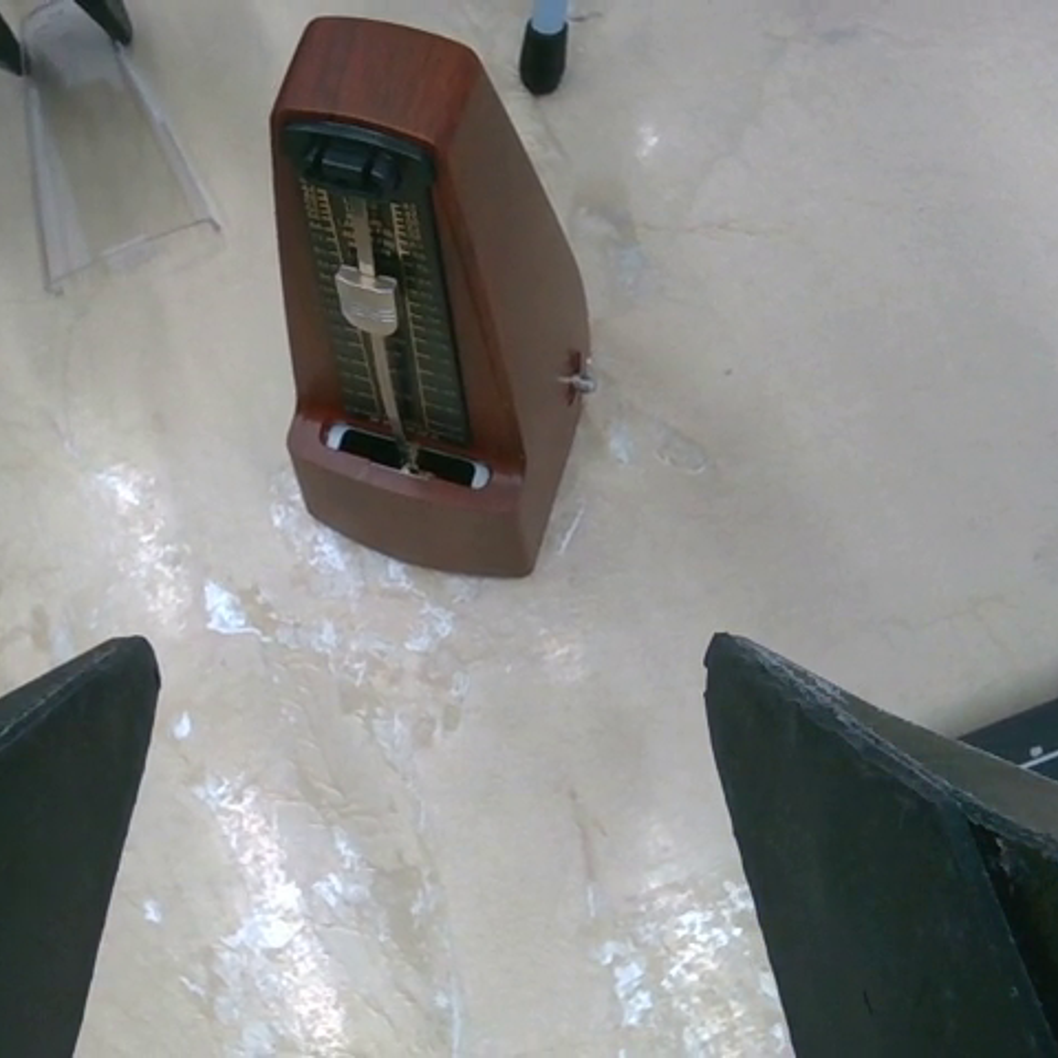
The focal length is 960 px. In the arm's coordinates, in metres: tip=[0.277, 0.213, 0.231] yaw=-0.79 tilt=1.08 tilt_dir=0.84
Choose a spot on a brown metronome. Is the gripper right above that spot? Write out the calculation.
Brown metronome: pixel (439, 331)
Going straight down, the gripper lands at: (492, 763)
Error right in the picture ≈ -0.005 m
Error up in the picture ≈ 0.100 m
Picture right, in the arm's axes = (cos(yaw), sin(yaw)) = (cos(-0.79), sin(-0.79)) = (0.704, -0.710)
Picture up, in the arm's axes = (-sin(yaw), cos(yaw)) = (0.710, 0.704)
Move = error right × picture right + error up × picture up = -0.005 × (0.704, -0.710) + 0.100 × (0.710, 0.704) = (0.067, 0.074) m
Goal = tip + move = (0.277, 0.213) + (0.067, 0.074) = (0.344, 0.287) m
Length of the move = √(0.067² + 0.074²) = 0.100 m
Lined up (within 0.02 m)? 0.100 ≥ 0.02, so no
